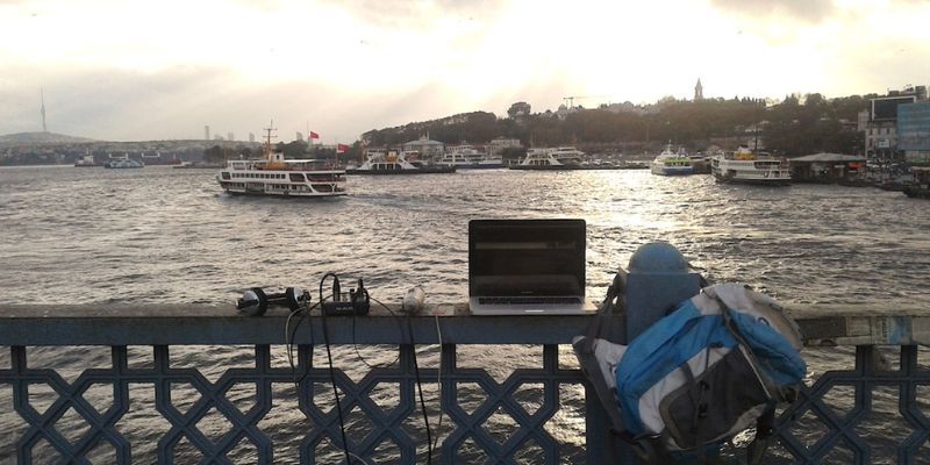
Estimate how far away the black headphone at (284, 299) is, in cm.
279.9
